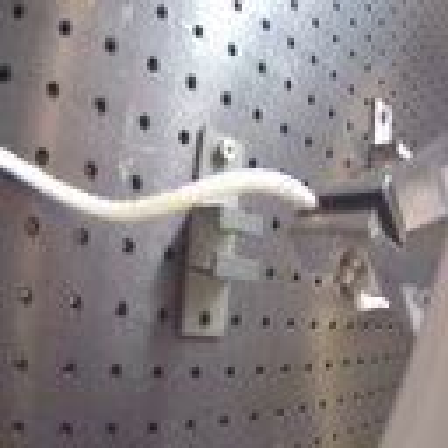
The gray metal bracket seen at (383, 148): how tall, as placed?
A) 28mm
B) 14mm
A)
